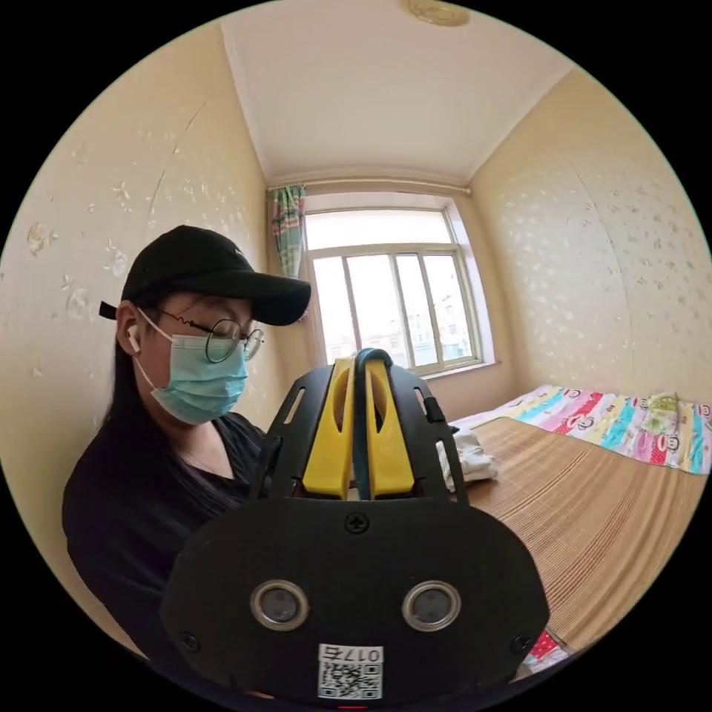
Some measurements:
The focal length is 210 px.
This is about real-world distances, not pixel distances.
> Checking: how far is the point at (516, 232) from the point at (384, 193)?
roughly 1.39 metres
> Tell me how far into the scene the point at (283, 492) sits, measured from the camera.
roughly 0.06 metres
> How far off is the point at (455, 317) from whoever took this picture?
roughly 2.08 metres
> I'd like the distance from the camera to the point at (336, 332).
roughly 1.92 metres
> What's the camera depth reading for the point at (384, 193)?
roughly 1.73 metres
